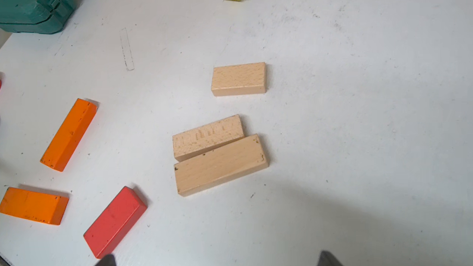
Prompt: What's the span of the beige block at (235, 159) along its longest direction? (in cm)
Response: That's around 9.0 centimeters.

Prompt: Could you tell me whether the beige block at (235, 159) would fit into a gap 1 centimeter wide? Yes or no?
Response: No.

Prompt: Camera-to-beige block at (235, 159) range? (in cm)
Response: 24.1 centimeters from the camera.

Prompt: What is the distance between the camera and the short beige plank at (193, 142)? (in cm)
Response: Depth: 26.4 centimeters.

